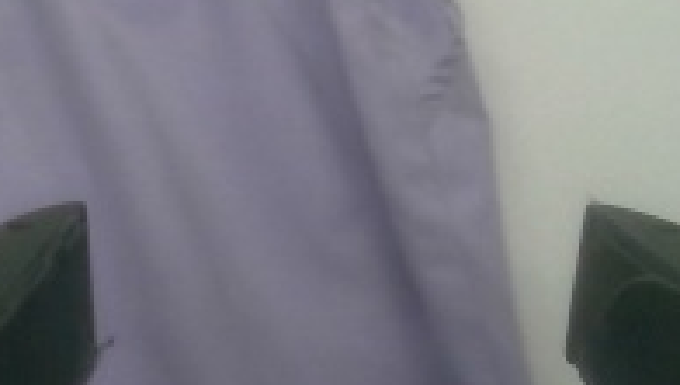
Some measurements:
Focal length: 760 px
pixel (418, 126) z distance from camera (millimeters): 218
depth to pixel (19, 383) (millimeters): 70
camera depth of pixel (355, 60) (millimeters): 228
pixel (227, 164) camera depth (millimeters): 213
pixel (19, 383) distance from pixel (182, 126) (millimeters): 153
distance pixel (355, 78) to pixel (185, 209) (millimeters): 64
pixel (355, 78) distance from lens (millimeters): 224
